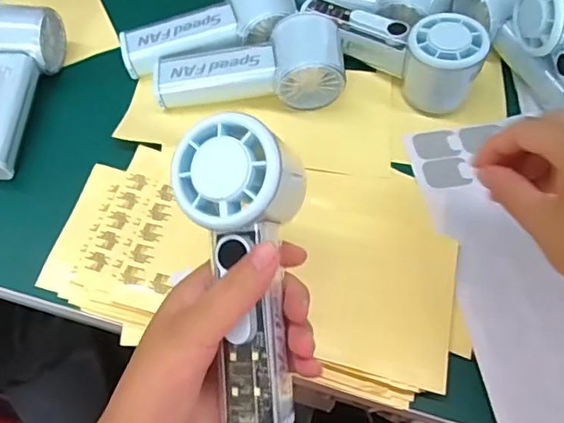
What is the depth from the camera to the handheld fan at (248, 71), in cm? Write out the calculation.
Edges: (156, 64), (344, 63)
Physical span parallel to the image plane ≈ 15.3 cm
Span in pixels = √((344 − 156)² + (64 − 63)²) = 188 px
Focal length ≈ 530 px
Distance from the camera = focal length × physical span / span in pixels = 530 × 15.3 / 188 = 43.1 cm
